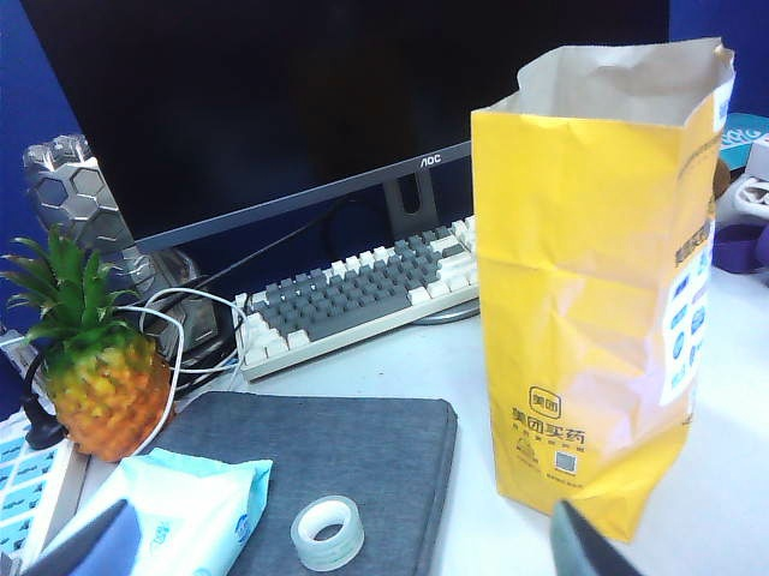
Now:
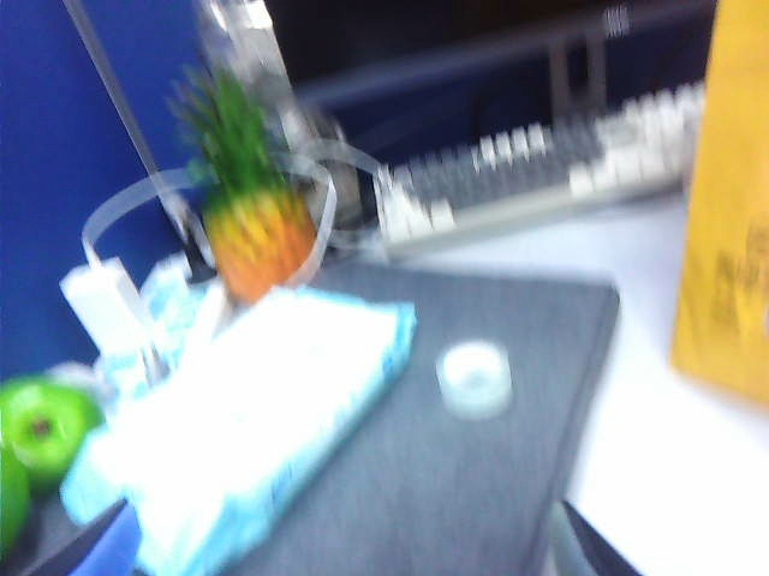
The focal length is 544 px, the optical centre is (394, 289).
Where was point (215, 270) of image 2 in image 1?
[62, 432]
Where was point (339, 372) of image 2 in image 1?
[193, 551]
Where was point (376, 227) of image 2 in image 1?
[233, 349]
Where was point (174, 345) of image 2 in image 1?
[18, 523]
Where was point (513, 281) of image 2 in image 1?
[364, 411]
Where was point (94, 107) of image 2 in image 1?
out of view
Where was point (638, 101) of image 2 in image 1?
[465, 222]
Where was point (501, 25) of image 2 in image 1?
[333, 174]
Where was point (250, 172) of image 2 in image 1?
[92, 330]
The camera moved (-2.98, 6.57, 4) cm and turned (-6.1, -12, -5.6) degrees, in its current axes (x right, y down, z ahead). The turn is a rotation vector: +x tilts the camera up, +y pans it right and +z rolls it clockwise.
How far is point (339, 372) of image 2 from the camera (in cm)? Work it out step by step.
Same point in image 1: (193, 551)
Lens distortion: small
With the camera's turn undone = (193, 551) rotated by (6.1, 12, 5.6) degrees = (301, 458)
Parallax in y = 458 - 372 = 86 px
Pixels from centre = 458 - 289 = 169 px
Depth = (focal length * move down - pixels from centre * move ahead) / parallax = (544 * 6.57 - 169 * 4) / 86 = (3574.08 - 676) / 86 = 2898.08 / 86 = 33.7 cm
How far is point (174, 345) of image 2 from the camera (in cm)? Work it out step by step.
Same point in image 1: (18, 523)
Lens distortion: small
With the camera's turn undone = (18, 523) rotated by (6.1, 12, 5.6) degrees = (161, 409)
Parallax in y = 409 - 345 = 64 px
Pixels from centre = 409 - 289 = 120 px
Depth = (focal length * move down - pixels from centre * move ahead) / parallax = (544 * 6.57 - 120 * 4) / 64 = (3574.08 - 480) / 64 = 3094.08 / 64 = 48.3 cm
